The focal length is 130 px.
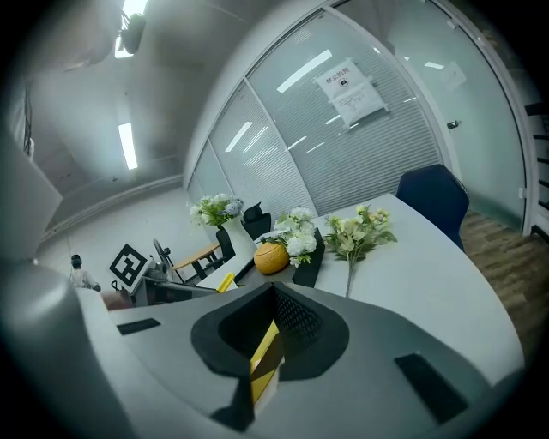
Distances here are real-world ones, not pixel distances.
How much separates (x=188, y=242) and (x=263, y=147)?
3.293 metres

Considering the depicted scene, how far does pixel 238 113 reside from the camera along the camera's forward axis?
1267 millimetres

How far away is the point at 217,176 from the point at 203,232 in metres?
2.129

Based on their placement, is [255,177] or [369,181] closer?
[369,181]

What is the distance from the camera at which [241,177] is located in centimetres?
164.6

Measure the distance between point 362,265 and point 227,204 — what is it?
45.3 centimetres

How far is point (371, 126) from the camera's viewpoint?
645 millimetres

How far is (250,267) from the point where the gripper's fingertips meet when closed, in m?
0.321

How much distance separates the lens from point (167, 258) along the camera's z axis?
8.283ft

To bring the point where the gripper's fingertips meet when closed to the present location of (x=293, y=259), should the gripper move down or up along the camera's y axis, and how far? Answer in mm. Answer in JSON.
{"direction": "down", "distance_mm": 36}

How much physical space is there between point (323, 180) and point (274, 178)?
20.25 inches

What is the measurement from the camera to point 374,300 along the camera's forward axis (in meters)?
0.170

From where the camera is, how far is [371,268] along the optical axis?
0.795ft

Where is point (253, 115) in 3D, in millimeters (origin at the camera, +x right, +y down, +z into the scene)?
(-219, -1105, 1158)

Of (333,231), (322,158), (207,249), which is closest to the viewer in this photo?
(333,231)

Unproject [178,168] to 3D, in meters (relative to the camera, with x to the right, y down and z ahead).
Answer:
(-2.690, -1.425, 3.048)

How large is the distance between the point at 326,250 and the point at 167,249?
3371 millimetres

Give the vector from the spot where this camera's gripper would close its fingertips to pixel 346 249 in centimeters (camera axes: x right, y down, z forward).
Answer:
(18.9, 2.4, 19.1)

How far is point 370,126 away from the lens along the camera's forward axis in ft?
2.129

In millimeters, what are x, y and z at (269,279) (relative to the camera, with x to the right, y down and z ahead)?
(-10, 147, 298)

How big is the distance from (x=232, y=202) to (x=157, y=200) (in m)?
4.025

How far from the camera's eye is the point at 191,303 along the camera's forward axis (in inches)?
2.47

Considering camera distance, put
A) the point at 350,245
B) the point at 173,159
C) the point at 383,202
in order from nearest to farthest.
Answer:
the point at 350,245, the point at 383,202, the point at 173,159

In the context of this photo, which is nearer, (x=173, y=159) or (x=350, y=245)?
(x=350, y=245)

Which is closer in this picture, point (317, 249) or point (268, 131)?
point (317, 249)

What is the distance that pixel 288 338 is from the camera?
78 mm

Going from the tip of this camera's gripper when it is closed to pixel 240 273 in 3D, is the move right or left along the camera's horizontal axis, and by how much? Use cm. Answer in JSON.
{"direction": "left", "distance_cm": 9.4}
